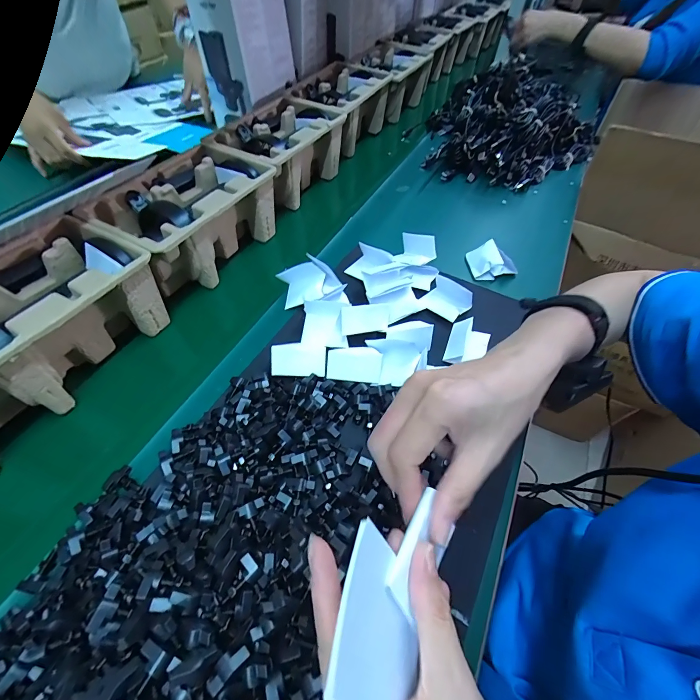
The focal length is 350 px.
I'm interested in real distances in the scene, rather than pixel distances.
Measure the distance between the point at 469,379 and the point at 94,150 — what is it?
2.545ft

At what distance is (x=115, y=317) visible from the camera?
41.3 cm

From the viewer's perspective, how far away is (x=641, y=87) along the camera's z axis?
2.666 feet

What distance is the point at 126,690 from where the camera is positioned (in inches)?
7.91

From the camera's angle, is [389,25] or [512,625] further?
[389,25]

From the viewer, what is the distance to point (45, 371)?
336 mm

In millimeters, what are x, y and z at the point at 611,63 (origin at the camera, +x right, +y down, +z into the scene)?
(697, -765, 925)

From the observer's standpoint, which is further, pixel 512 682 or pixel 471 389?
pixel 512 682

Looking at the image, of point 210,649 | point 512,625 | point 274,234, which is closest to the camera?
point 210,649

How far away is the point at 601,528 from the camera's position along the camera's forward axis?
25.5 cm

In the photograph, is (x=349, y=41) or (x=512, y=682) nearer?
(x=512, y=682)

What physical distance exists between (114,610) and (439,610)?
0.215m

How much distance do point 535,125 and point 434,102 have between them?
607 mm

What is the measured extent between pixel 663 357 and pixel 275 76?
2.581 ft

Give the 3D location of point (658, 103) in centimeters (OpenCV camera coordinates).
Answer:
(74.0, -59.1, 83.1)

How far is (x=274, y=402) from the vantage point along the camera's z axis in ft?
1.182

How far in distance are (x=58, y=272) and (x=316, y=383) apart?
1.033 feet

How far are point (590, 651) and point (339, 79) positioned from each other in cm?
96.6

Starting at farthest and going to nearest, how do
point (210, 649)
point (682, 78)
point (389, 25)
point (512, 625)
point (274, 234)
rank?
point (389, 25), point (682, 78), point (274, 234), point (512, 625), point (210, 649)

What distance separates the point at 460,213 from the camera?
0.661m

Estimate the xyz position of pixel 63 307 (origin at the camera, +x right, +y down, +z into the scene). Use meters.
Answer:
(-0.271, -0.040, 0.329)

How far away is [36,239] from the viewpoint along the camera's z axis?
0.390 m

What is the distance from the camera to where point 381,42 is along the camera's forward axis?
0.948 metres
